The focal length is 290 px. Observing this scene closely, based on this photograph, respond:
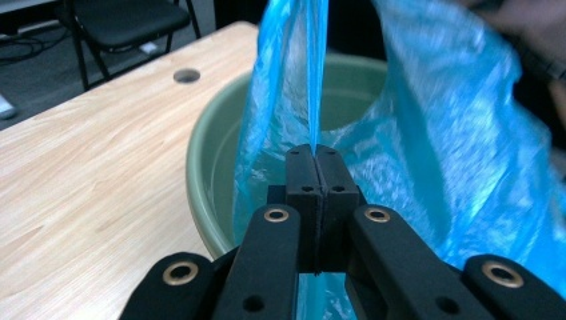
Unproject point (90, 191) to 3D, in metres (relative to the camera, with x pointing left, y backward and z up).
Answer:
(0.244, -0.366, -0.040)

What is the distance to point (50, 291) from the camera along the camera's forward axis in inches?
11.34

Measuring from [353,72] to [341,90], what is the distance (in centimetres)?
1.8

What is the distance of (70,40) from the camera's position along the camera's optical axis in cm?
171.4

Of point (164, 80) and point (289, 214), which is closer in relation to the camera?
point (289, 214)

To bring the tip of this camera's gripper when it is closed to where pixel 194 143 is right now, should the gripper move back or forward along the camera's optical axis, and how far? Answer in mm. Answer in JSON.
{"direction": "forward", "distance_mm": 57}

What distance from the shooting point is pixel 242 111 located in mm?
224

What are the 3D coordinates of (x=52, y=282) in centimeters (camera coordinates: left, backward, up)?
(23.5, -29.4, -12.6)

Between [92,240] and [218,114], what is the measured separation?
246 millimetres

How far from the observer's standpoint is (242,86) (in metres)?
0.21

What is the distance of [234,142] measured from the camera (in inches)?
8.76

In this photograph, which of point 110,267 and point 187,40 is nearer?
point 110,267

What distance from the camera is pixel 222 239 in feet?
0.39

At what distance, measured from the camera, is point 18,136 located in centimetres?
41.4

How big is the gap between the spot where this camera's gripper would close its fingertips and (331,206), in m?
0.03

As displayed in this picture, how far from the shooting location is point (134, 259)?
1.034ft

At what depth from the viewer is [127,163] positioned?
1.311 feet

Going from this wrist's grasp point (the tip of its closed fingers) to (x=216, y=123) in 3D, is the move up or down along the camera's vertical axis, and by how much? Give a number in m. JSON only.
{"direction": "up", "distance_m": 0.031}

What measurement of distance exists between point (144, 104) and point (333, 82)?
0.36m

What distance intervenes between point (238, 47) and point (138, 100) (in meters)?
0.25

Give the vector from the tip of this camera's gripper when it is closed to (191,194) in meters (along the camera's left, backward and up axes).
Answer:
(0.057, -0.037, -0.011)

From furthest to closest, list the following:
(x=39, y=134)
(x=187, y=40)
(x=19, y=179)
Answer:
(x=187, y=40) > (x=39, y=134) > (x=19, y=179)

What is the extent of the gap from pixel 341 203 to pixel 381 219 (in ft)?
0.04

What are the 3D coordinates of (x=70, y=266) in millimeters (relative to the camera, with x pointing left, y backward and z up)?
(225, -305, -114)

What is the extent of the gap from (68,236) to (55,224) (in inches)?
1.02

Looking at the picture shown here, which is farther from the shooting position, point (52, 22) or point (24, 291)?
point (52, 22)

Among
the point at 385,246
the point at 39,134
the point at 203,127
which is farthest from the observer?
the point at 39,134
